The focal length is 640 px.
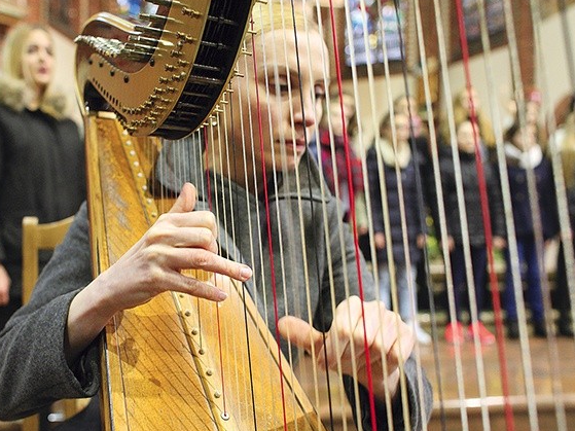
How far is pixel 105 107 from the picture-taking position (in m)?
1.02

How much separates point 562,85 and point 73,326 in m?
5.00

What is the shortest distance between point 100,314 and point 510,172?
2940 mm

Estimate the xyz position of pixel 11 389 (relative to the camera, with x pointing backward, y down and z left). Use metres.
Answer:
(-0.73, 0.20, 0.31)

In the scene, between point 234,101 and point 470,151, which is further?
point 470,151

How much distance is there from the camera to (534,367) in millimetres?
2472

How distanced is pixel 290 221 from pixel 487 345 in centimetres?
283

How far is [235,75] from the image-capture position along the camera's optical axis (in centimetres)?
62

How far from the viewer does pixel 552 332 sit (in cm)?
29

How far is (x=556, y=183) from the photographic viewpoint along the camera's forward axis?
29 cm

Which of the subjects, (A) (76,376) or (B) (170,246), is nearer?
(B) (170,246)

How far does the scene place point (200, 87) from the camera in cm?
64

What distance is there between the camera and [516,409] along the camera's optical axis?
1743 mm

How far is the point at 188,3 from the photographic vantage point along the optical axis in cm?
59

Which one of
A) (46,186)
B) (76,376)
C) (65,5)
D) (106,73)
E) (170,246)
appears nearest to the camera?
(170,246)

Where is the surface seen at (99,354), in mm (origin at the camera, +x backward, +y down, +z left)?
(-708, 154, 208)

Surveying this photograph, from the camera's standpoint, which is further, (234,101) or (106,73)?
(106,73)

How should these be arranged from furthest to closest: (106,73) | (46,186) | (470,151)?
(470,151), (46,186), (106,73)

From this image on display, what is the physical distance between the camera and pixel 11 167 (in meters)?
1.65

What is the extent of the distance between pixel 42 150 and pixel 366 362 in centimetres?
137

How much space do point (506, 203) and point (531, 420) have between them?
106mm

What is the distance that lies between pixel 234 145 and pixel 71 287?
0.30 m

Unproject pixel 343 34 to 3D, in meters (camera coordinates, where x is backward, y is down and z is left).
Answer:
(-0.54, -0.15, -0.05)
